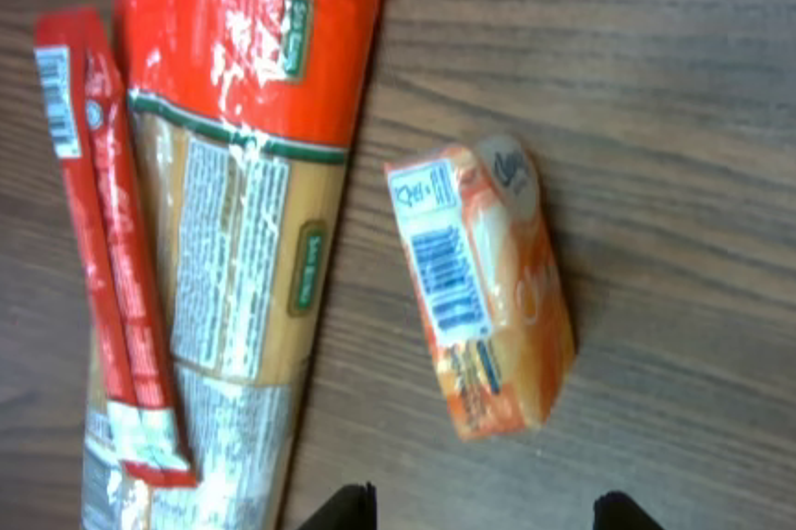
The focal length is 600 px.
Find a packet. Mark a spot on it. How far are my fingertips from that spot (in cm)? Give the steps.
Where the fingertips would meet: at (484, 520), depth ≈ 9.5 cm
Packet: at (464, 191), depth ≈ 14.0 cm
Ahead = object depth - fingertip depth = 14.0 - 9.5 = 4.5 cm
Right of the fingertips ≈ -0.5 cm
Down from the fingertips ≈ -6.0 cm
Distance = sqrt(ahead^2 + right^2 + down^2) = sqrt(4.5^2 + (-0.5)^2 + (-6.0)^2) = 7.5 cm
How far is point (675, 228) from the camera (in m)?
0.180
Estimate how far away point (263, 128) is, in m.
0.174
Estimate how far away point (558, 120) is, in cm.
18.1
